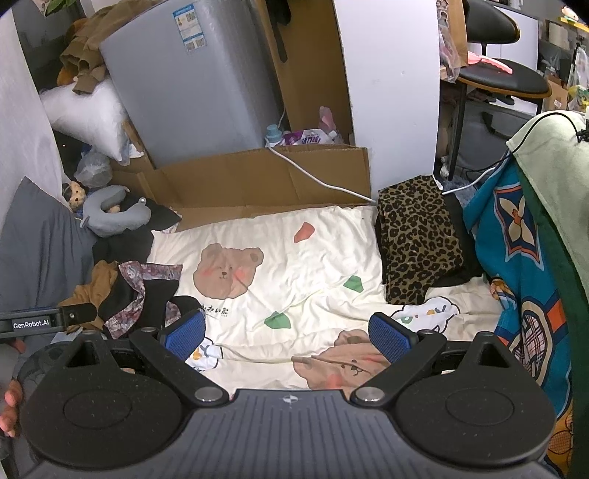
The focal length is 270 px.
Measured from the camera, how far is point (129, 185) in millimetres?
989

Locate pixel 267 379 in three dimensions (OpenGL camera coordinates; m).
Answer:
(-0.060, -0.286, -0.563)

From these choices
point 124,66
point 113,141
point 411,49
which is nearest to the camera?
point 411,49

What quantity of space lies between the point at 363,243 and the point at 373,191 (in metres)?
0.189

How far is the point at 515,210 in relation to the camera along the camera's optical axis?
0.437 meters

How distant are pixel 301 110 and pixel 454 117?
57.5 centimetres

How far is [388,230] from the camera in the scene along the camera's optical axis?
0.673m

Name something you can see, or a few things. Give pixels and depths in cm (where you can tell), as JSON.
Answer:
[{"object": "blue patterned blanket", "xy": [523, 265], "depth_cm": 42.4}, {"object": "white cable", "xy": [317, 180]}]

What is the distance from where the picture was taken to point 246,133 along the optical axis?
32.95 inches

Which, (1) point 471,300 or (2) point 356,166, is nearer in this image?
(1) point 471,300

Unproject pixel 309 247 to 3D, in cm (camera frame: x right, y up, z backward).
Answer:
(4.3, 0.9, -79.5)

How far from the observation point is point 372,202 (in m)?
0.850

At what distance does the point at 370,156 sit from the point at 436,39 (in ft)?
1.293

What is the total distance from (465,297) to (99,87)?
1334 millimetres

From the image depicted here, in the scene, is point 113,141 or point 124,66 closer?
point 124,66

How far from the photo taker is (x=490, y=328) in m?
0.496

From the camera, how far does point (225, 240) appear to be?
2.907ft

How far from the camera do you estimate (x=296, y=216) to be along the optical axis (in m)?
0.883
